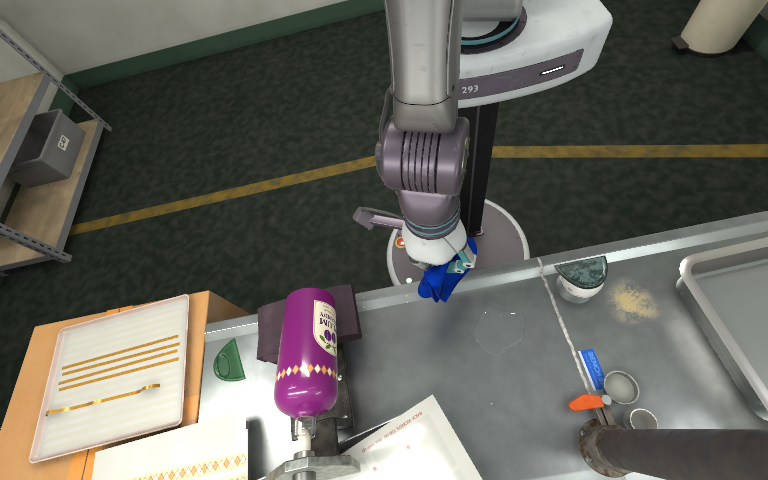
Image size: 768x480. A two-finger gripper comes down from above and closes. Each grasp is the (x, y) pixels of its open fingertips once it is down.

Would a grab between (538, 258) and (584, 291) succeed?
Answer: No

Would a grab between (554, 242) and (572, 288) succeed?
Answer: No

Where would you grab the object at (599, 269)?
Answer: [[574, 259], [589, 304]]

